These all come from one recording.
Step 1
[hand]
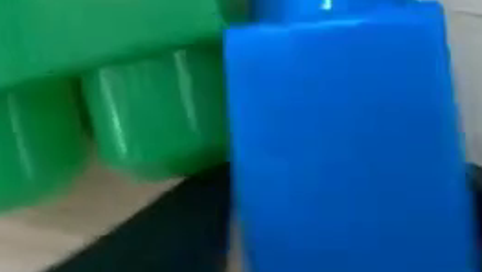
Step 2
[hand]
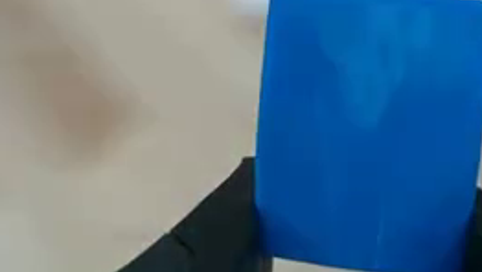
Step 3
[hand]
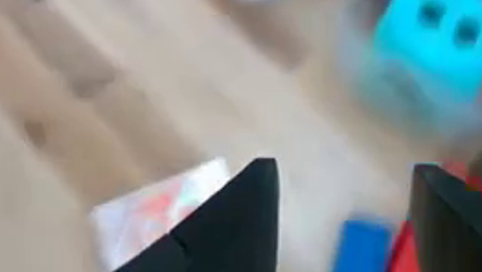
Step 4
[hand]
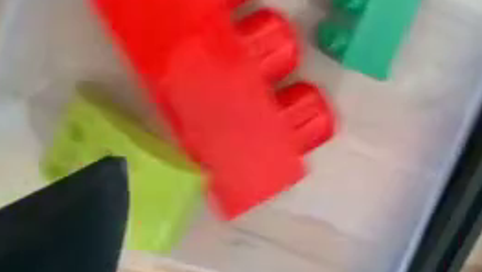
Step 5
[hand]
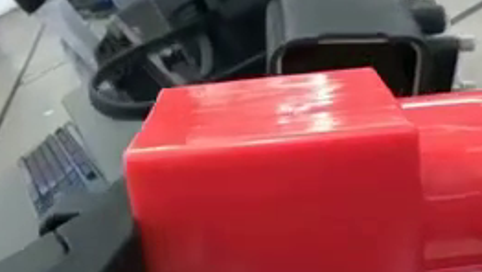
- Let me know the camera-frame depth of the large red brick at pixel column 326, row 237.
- 8.1 centimeters
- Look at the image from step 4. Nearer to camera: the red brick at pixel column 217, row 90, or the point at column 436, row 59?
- the red brick at pixel column 217, row 90
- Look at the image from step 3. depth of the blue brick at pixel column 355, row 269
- 40.3 centimeters
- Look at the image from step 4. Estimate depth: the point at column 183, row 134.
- 20.8 centimeters
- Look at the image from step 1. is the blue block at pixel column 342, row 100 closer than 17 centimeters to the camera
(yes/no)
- yes
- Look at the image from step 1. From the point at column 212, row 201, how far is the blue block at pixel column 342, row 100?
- 2.5 centimeters
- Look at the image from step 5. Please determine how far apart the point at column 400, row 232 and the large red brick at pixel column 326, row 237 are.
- 1.0 centimeters
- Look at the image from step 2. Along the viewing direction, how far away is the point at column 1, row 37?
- 34.5 centimeters
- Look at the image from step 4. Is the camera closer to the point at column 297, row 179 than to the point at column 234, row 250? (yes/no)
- yes
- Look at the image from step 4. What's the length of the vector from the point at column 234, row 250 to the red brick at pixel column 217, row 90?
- 9.5 centimeters
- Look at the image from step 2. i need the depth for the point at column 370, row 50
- 8.2 centimeters
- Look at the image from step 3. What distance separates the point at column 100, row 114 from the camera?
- 45.0 centimeters
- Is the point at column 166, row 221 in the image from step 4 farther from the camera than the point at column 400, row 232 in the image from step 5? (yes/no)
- yes
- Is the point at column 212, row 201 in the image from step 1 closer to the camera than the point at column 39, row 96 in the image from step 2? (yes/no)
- yes
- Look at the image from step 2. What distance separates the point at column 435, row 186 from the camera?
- 8.2 centimeters
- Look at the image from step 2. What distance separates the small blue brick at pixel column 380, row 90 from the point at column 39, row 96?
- 27.3 centimeters
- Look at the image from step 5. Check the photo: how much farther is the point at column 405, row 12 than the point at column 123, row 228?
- 10.5 centimeters
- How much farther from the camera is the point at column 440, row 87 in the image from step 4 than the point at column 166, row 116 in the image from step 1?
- 16.9 centimeters
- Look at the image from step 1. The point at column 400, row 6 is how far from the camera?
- 7.8 centimeters
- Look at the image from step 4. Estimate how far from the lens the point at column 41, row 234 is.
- 7.9 centimeters
